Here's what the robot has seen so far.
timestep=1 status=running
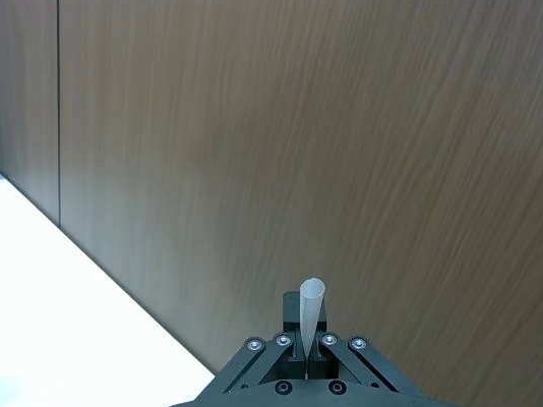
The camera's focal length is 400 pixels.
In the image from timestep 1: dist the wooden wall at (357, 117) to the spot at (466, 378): 21.4 cm
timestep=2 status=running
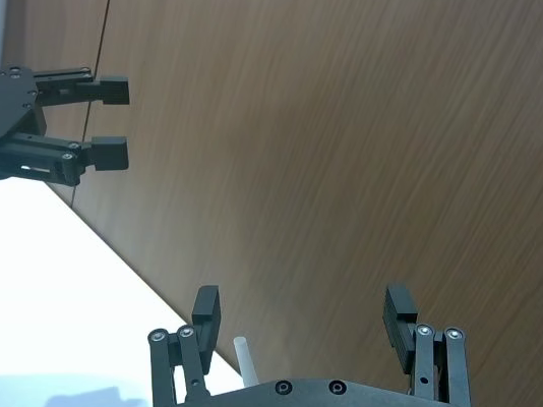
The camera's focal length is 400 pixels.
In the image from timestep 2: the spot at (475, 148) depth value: 31.4 cm
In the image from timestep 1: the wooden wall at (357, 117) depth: 30.7 cm
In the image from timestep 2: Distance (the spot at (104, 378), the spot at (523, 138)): 45.3 cm
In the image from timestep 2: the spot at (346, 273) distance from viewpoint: 39.3 cm
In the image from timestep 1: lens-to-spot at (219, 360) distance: 48.7 cm
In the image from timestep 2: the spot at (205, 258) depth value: 51.4 cm
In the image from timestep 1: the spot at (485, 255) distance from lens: 26.8 cm
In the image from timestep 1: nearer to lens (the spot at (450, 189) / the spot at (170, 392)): the spot at (450, 189)
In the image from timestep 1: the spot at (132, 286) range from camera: 58.1 cm
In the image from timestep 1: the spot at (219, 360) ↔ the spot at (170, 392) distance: 6.5 cm
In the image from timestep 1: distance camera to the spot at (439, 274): 29.1 cm
